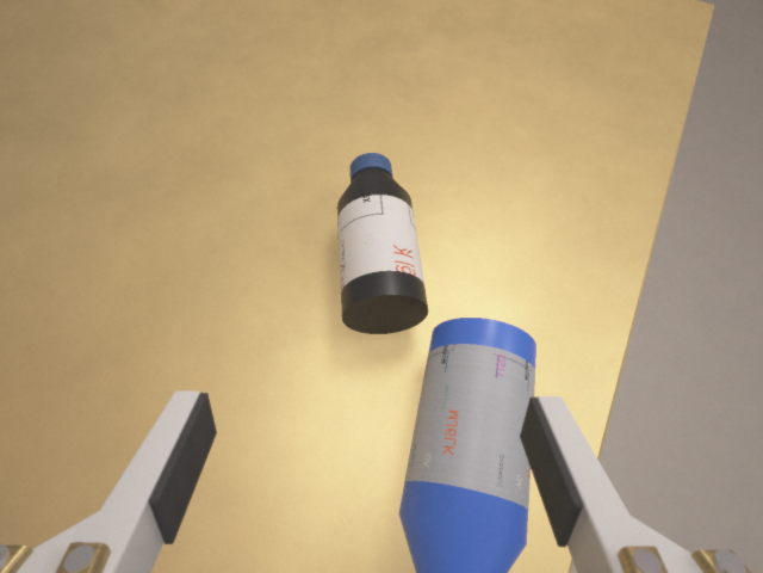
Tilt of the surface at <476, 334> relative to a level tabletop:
16°
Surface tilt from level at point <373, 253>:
11°
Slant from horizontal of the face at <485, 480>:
7°
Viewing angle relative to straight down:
31°
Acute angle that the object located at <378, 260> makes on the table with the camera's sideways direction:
85°
